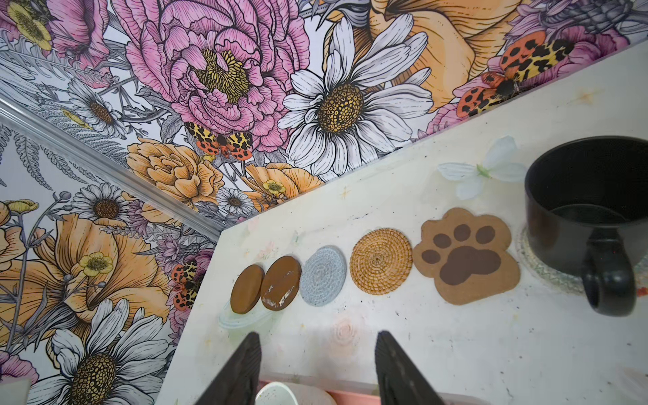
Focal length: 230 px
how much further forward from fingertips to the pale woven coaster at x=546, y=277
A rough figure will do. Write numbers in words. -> twelve centimetres
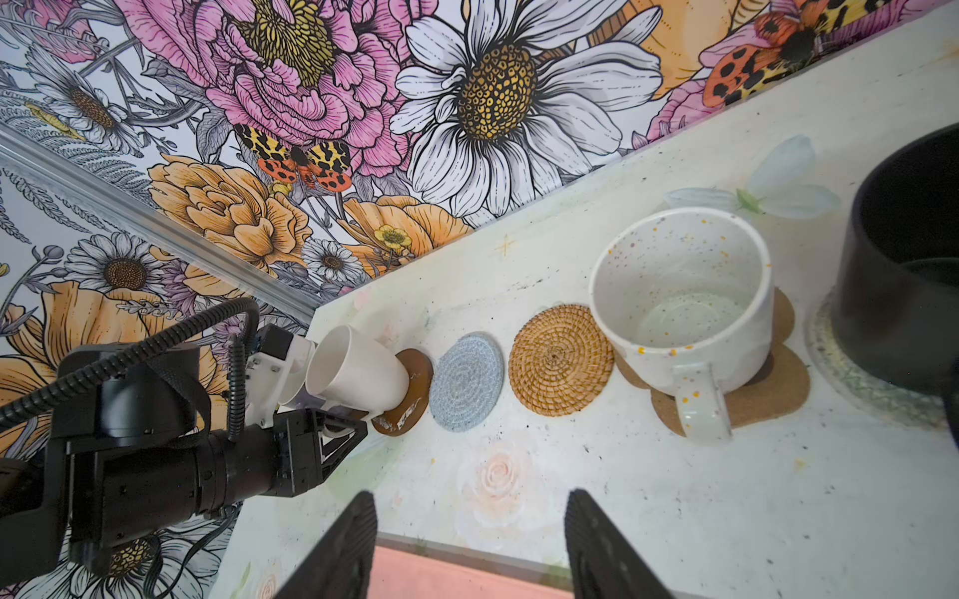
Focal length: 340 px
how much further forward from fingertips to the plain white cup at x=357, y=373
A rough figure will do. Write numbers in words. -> twenty-four centimetres
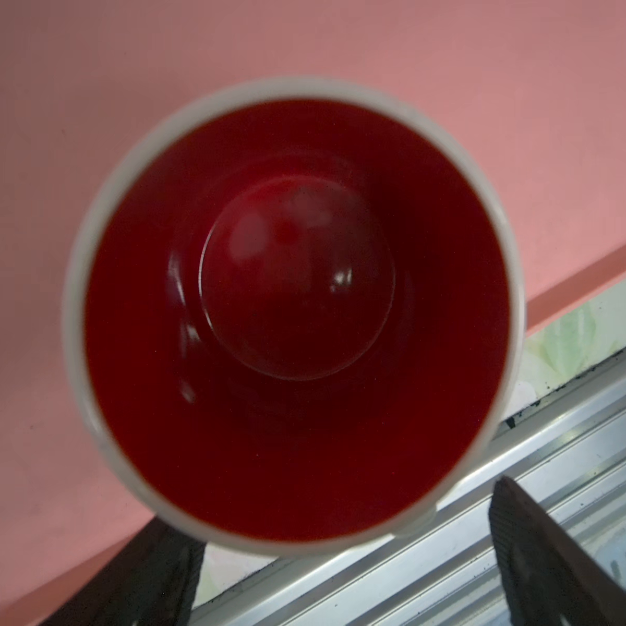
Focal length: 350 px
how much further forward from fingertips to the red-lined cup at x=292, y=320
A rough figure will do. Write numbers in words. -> six centimetres
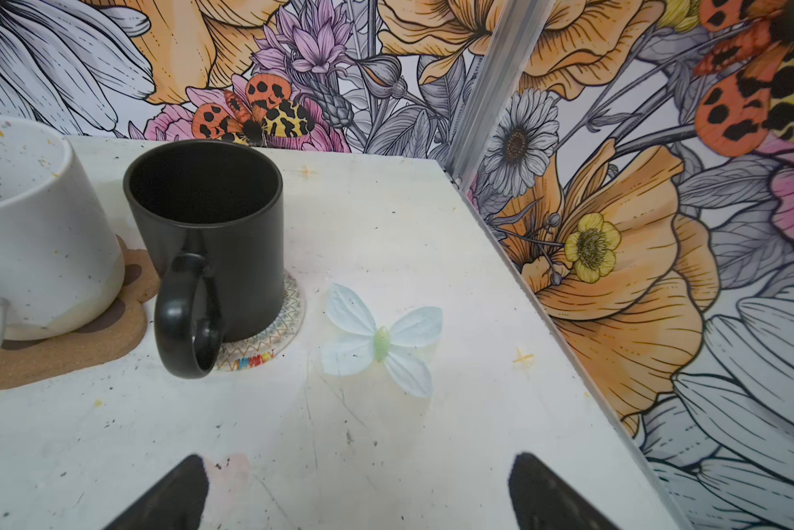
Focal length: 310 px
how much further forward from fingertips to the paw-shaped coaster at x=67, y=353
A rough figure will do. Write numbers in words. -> ten centimetres
